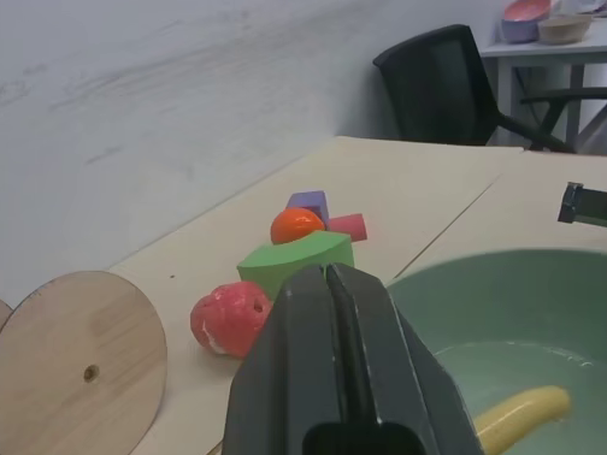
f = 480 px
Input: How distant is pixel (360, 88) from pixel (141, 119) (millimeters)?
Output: The estimated distance from pixel (360, 88) to pixel (141, 119) is 485 mm.
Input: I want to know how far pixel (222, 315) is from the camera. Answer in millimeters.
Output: Pixel (222, 315) is at a depth of 397 mm.
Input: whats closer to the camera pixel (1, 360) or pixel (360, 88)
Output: Comparing how far pixel (1, 360) and pixel (360, 88) are from the camera, the nearer is pixel (1, 360).
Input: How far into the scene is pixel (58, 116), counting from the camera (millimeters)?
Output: From the viewpoint of this photo, pixel (58, 116) is 605 mm away.
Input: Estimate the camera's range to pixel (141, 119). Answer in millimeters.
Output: Measured from the camera, pixel (141, 119) is 683 mm away.
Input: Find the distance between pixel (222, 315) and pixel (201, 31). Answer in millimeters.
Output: A straight line from pixel (222, 315) to pixel (201, 31) would be 506 mm long.
